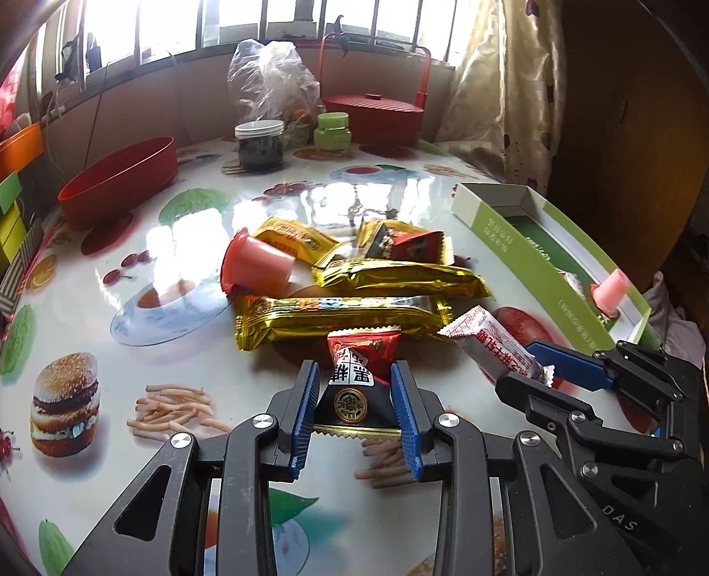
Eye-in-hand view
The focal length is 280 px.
### For this image, determine the depth of the surface at <263, 153>.
Options: 33.0 cm | 17.7 cm | 5.0 cm | 9.4 cm
33.0 cm

### For this image, determine the depth of the surface at <337, 75>.
Options: 35.8 cm | 18.0 cm | 50.4 cm | 25.4 cm
50.4 cm

### For this image, determine the depth of the surface at <517, 327>.
Options: 52.8 cm | 31.2 cm | 18.4 cm
18.4 cm

### For this image, determine the depth of the surface at <236, 253>.
Options: 15.7 cm | 114.4 cm | 59.0 cm | 30.5 cm
15.7 cm

### For this image, determine the depth of the surface at <190, 339>.
Options: 28.1 cm | 15.2 cm
15.2 cm

### For this image, determine the depth of the surface at <334, 211>.
Options: 26.7 cm | 12.2 cm | 58.4 cm | 5.6 cm
26.7 cm

### How far into the scene is the surface at <412, 176>, counting from the camera?
Options: 7.9 cm | 13.1 cm | 35.6 cm | 21.6 cm
35.6 cm

